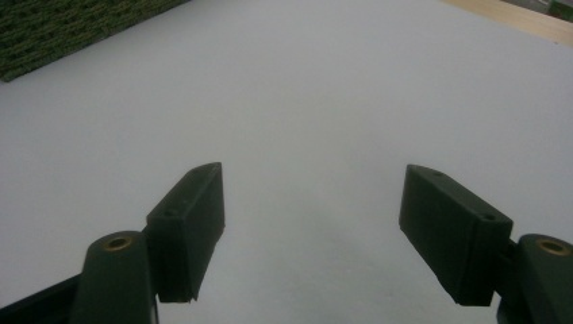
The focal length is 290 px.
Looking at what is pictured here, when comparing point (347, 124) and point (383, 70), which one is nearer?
point (347, 124)

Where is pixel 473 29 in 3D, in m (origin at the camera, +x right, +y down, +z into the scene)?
(0.209, -0.149, 0.325)

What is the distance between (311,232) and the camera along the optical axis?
0.198 m

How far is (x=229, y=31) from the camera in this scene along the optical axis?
13.35 inches

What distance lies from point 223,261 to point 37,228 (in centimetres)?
13.8

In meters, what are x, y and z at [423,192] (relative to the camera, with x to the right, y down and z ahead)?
(0.041, 0.009, 0.087)

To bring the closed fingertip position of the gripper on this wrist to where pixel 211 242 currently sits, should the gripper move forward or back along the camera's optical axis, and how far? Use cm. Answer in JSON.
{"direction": "back", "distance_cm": 2.7}

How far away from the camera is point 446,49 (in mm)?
306

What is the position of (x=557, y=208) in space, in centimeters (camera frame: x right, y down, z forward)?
(18.6, 3.2, 20.0)

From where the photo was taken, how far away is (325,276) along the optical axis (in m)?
0.182

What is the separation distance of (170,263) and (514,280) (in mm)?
77

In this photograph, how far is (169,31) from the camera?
34.3 centimetres

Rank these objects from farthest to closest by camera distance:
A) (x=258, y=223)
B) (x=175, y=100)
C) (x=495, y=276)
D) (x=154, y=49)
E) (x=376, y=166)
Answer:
(x=154, y=49) > (x=175, y=100) > (x=376, y=166) > (x=258, y=223) > (x=495, y=276)

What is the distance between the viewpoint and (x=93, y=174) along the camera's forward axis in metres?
0.232

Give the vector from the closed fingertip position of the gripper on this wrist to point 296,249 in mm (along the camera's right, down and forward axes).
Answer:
(-2, 51, 80)

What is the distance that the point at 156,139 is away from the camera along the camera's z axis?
0.820ft

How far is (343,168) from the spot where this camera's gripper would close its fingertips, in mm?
119

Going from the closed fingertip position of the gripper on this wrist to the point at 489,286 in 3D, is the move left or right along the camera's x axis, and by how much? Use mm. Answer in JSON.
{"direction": "right", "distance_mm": 41}

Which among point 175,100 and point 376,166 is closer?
point 376,166

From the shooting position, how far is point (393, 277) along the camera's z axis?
179mm

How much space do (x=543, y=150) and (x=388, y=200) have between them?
13.5cm

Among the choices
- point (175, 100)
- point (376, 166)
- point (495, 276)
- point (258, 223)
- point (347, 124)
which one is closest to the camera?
point (495, 276)

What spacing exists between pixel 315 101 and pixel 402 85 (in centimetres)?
8.5

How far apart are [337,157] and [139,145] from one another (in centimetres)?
16.5

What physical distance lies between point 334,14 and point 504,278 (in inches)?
13.85

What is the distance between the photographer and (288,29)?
0.337 metres
